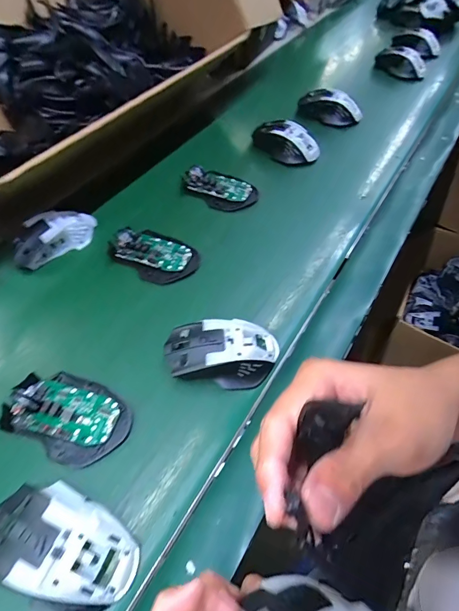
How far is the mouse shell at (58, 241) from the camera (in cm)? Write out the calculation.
Edge pixels: (13, 258), (97, 220)
Physical size ≈ 12.0 cm
Size in the image = √((97 - 13)² + (258 - 220)²) = 92 px
Focal length ≈ 350 px
Distance = focal length · physical size / size in the image = 350 · 12.0 / 92 = 45.7 cm
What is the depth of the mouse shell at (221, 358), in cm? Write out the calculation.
Edge pixels: (167, 339), (274, 364)
Physical size ≈ 11.3 cm
Size in the image = √((274 - 167)² + (364 - 339)²) = 110 px
Distance = focal length · physical size / size in the image = 350 · 11.3 / 110 = 36.0 cm
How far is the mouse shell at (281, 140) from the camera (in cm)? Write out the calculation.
Edge pixels: (261, 124), (315, 162)
Physical size ≈ 10.9 cm
Size in the image = √((315 - 261)² + (162 - 124)²) = 66 px
Distance = focal length · physical size / size in the image = 350 · 10.9 / 66 = 57.8 cm
